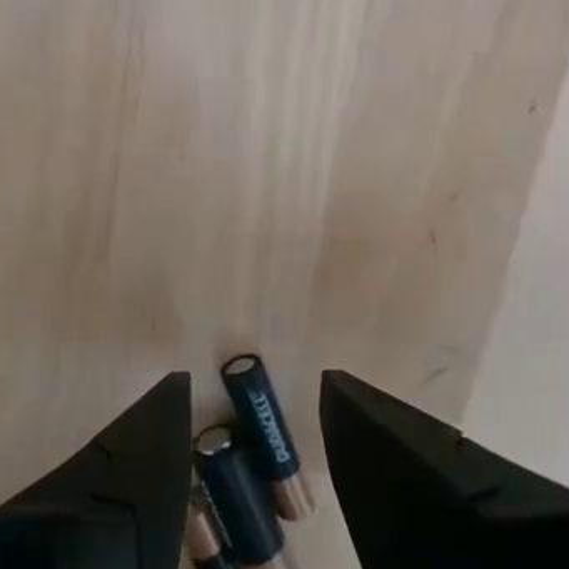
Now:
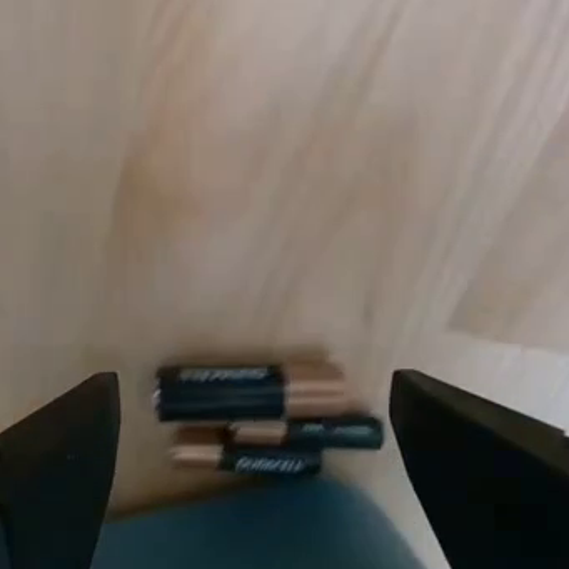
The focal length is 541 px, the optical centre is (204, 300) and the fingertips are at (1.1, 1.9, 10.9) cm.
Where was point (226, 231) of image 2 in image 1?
[5, 410]
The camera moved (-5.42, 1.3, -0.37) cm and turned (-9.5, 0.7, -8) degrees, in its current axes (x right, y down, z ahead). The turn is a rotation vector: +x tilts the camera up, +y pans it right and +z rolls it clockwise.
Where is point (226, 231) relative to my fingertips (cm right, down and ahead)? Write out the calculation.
Match in image 1: (5, 410)
Lens distortion: small
Without the rotation = (5, 410) rotated by (9.5, -0.7, 8) degrees = (-6, 291)
Shift in x = -6 - 226 = -232 px
Pixels from centre = -6 - 204 = -210 px
Depth = (focal length · move right - pixels from centre · move ahead) / shift = (541 · (-5.42) - (-210) · (-0.37)) / (-232) = (-2932.22 - 77.7) / (-232) = -3009.92 / (-232) = 13.0 cm
Right of the camera = (x - centre x) · depth / focal length = (226 - 204) · 13.0 / 541 = 0.5 cm
Down from the camera = (y - centre y) · depth / focal length = (231 - 300) · 13.0 / 541 = -1.7 cm
From the fingertips = (right, down, depth) - fingertips = (0.5, -1.7, 13.0) - (1.1, 1.9, 10.9) = (-0.6, -3.6, 2.1) cm
Between the fingers? no
